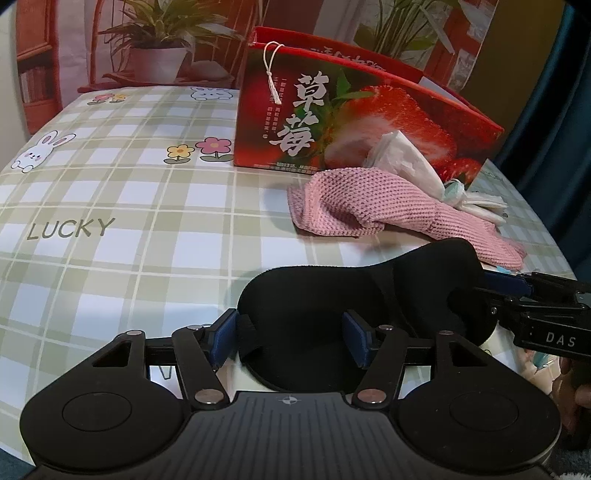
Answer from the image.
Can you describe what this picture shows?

A black gripper is holding a black eye mask over a checked tablecloth, with a pink knitted cloth and a red strawberry box behind it and another gripper at the right.

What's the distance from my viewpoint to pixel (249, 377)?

0.143 m

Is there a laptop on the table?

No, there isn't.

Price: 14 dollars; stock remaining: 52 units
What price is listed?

The listed price is 14 dollars.

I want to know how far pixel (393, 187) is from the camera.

0.223 m

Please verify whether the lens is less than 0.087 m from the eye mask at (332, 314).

No

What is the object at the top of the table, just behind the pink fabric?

It is a red box with strawberries pictured on it.

